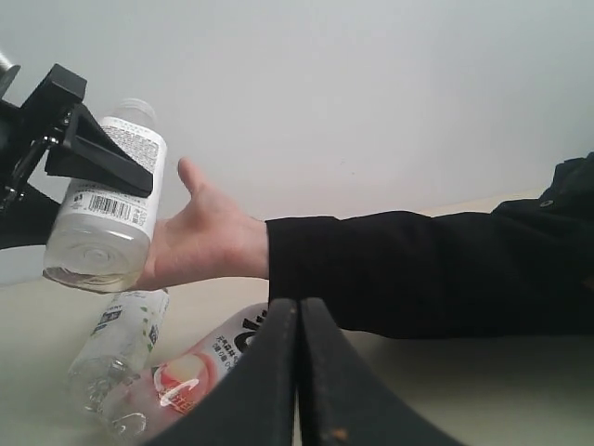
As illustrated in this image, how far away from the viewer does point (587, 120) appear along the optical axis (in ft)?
2.200

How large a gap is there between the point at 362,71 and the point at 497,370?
0.391 m

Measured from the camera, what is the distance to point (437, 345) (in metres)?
0.413

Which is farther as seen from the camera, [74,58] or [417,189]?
[417,189]

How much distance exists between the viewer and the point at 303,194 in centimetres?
66.9

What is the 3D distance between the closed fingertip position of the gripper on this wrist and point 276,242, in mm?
215

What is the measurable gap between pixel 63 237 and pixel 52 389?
28.0 centimetres

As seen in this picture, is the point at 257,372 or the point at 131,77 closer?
the point at 257,372

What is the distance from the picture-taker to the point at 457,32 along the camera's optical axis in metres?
0.593

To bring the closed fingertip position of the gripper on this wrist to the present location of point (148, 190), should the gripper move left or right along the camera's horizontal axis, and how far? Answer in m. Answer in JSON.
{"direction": "left", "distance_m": 0.093}

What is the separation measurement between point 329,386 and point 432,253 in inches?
10.66

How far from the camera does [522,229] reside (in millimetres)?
320

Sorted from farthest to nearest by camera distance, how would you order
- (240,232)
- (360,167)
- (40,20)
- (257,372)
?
(360,167), (40,20), (240,232), (257,372)

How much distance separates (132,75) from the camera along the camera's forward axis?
1.900 feet

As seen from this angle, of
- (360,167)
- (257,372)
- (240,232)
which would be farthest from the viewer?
(360,167)

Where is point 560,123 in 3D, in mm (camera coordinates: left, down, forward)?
(-382, -118, 667)

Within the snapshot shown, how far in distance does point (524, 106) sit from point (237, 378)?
2.233ft

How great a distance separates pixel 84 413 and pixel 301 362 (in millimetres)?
394

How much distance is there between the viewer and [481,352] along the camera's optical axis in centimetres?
39.5

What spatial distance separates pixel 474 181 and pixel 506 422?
16.77 inches

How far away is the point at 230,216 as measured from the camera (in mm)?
342

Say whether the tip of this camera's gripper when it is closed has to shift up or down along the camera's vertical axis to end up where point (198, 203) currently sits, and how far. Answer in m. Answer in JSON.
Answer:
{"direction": "up", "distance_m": 0.035}

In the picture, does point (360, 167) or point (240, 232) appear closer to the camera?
point (240, 232)

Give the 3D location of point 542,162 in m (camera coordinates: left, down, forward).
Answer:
(-0.369, -0.064, 0.691)

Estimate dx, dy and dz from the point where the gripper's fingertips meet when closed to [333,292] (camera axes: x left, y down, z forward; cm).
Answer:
(-2.6, 2.9, 20.8)

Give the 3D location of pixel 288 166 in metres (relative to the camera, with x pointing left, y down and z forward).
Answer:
(0.011, -0.054, 0.647)

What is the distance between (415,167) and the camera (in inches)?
26.34
